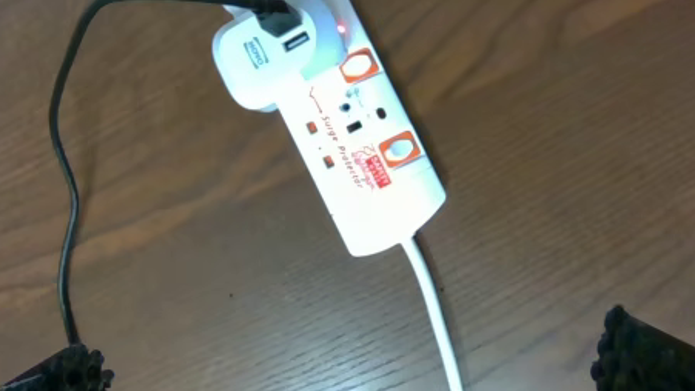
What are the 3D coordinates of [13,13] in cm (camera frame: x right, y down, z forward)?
(-23.4, -12.8, 33.7)

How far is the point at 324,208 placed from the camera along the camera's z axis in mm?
319

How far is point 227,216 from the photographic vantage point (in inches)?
12.87

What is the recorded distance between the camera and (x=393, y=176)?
0.287 metres

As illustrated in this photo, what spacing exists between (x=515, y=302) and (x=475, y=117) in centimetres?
11.5

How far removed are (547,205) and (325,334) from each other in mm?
159

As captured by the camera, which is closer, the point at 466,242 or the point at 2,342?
the point at 466,242

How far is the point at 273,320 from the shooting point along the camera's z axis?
1.074 ft

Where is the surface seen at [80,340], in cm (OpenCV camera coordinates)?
(-18.8, 10.3, 34.5)

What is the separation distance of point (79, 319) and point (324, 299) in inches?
6.93

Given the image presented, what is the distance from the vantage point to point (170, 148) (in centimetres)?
32.9

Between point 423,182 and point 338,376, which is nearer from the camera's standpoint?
point 423,182

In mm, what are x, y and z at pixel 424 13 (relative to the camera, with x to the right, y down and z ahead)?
(47, -112, 305)

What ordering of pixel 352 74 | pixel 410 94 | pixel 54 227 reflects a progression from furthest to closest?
pixel 54 227
pixel 410 94
pixel 352 74

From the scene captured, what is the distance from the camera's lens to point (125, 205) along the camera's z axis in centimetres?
33.5

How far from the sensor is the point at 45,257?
0.345m

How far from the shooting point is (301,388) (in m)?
0.328

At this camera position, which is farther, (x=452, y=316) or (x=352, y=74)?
(x=452, y=316)

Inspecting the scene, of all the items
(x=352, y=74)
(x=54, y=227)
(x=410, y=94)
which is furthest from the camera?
(x=54, y=227)

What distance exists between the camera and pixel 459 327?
31.4cm

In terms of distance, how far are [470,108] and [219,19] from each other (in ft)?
0.558

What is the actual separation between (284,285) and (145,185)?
0.116 metres

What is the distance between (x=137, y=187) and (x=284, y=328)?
0.137 metres
